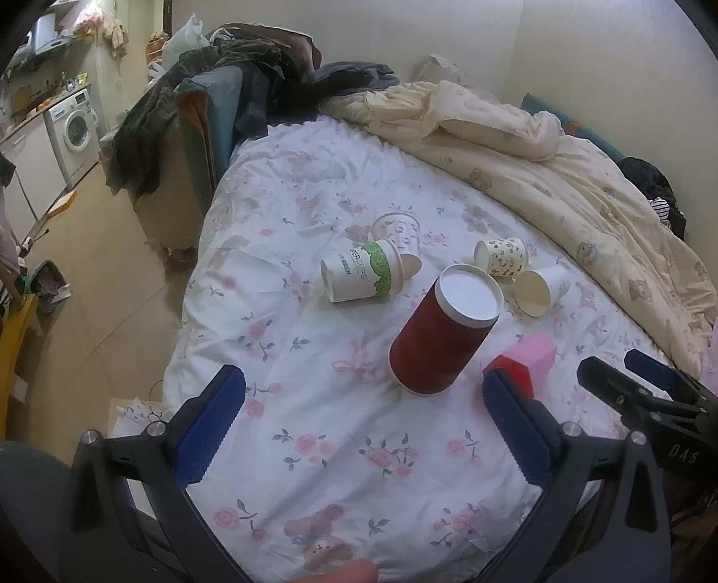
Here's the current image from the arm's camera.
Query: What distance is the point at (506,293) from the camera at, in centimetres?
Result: Around 39.2 cm.
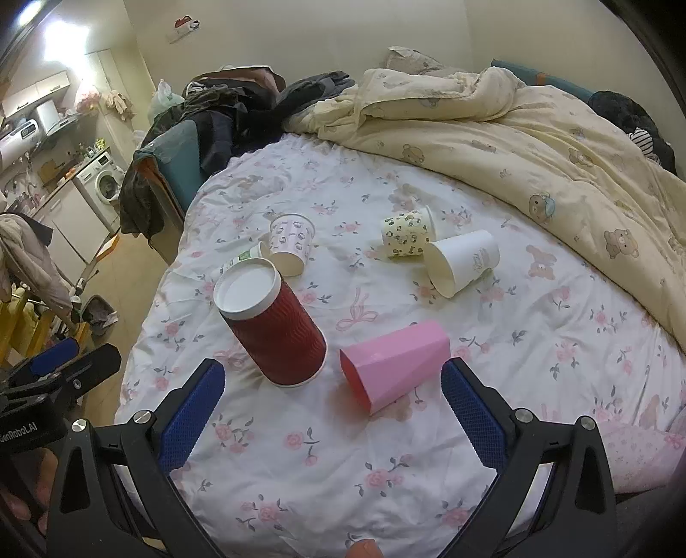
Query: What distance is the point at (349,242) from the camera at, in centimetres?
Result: Around 40.1 cm.
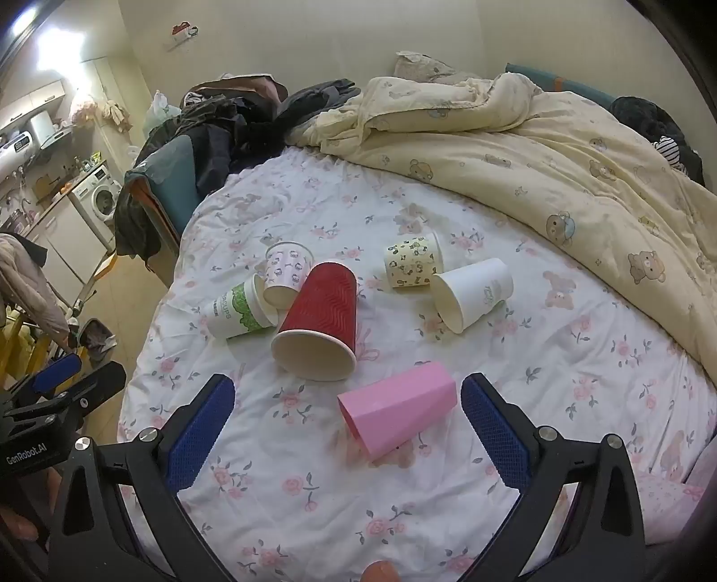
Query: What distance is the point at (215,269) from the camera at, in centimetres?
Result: Around 45.5 cm.
